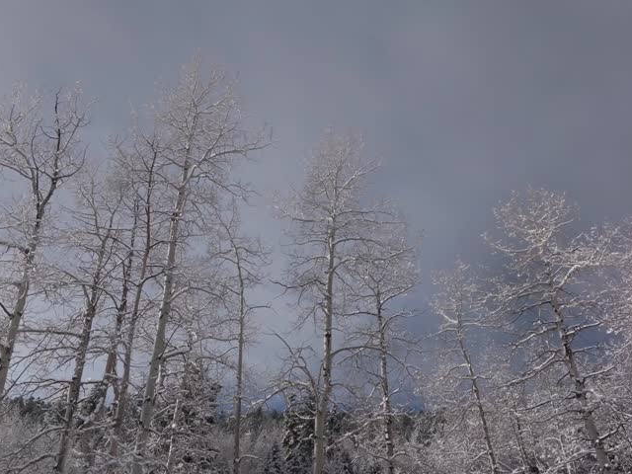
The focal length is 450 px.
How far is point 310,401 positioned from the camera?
10886 mm

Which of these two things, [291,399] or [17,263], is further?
[291,399]

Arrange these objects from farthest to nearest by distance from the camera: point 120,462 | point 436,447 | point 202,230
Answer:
point 436,447 > point 202,230 > point 120,462

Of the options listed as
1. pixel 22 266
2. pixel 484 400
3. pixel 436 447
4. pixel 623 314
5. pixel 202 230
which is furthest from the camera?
pixel 436 447

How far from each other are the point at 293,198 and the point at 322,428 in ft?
19.0

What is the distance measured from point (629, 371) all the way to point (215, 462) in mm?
25459

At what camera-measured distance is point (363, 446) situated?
38.6 feet

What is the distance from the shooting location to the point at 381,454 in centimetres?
1215

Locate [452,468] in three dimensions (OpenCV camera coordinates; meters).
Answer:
(5.58, 9.43, 18.35)

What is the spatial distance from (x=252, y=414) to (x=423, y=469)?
5.05m

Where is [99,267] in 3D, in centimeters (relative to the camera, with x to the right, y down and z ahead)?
(-436, 61, 915)

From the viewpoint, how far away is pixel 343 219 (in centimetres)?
1239

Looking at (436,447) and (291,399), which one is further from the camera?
(436,447)

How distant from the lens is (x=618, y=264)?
11.9 meters

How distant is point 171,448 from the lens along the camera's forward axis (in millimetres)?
14164

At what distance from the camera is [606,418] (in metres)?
12.7

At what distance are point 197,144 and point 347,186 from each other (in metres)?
4.26

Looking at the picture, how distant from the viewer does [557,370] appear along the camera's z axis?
12.9 m

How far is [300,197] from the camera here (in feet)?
40.3

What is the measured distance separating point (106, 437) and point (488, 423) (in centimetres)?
1616

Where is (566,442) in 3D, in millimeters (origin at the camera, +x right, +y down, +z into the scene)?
(9191, 7554, 16472)

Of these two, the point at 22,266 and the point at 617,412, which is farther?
the point at 617,412

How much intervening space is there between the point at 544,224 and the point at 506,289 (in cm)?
252
